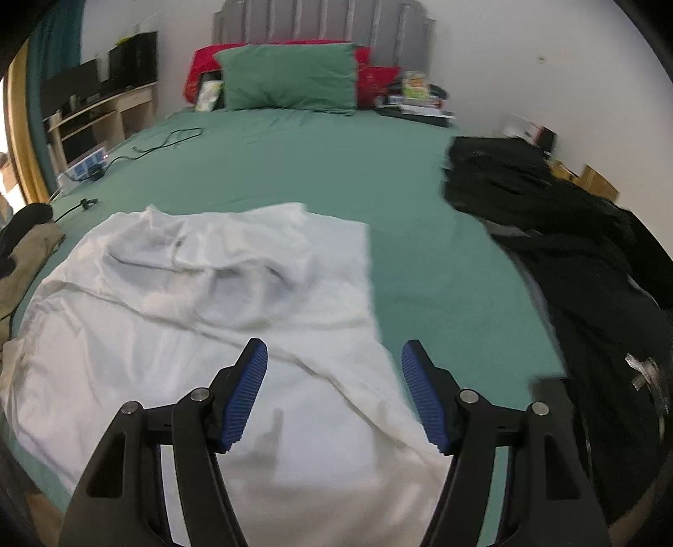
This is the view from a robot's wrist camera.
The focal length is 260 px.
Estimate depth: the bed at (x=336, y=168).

It's 499mm away.

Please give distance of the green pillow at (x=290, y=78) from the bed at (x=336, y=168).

The distance is about 732mm.

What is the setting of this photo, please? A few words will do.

A bedroom

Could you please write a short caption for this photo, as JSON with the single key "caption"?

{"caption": "A gripper poised over a rumpled white cloth"}

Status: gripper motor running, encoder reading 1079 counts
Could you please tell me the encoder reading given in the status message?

The encoder reading is 1079 counts.

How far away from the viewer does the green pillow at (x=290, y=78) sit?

840mm or so.

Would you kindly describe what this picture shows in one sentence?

A two-fingered black gripper with blue pads is held over a white cloth on a bed with a green sheet, with pillows by the grey headboard and dark fabric to the right.

